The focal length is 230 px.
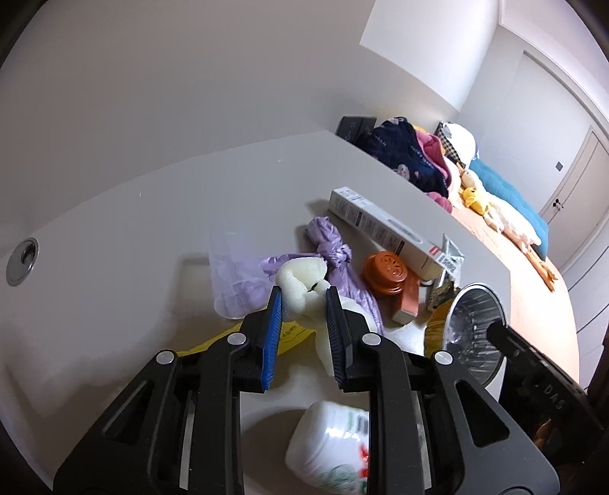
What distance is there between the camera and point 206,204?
0.785 feet

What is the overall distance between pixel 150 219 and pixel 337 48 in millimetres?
409

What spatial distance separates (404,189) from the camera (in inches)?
15.47

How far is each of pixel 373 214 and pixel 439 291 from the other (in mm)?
108

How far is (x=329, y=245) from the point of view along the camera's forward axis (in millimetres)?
218

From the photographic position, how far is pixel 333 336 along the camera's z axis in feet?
0.281

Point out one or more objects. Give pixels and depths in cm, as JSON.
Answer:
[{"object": "grey table", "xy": [152, 213], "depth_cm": 20.8}]

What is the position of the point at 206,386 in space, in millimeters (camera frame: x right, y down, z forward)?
(-28, 41, 53)

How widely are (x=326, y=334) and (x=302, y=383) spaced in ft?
0.199

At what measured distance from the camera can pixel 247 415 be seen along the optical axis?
0.120 metres

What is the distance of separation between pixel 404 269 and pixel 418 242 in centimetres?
3.6

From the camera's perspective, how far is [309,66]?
315 mm

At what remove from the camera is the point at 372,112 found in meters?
0.575

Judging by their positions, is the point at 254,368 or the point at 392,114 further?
the point at 392,114

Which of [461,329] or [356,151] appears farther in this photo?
[356,151]

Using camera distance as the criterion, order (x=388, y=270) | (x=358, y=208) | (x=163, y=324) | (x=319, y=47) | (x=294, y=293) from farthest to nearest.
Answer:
(x=319, y=47), (x=358, y=208), (x=388, y=270), (x=163, y=324), (x=294, y=293)

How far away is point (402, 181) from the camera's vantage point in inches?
16.33

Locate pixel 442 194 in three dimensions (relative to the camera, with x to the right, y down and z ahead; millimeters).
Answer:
(346, -122, 522)
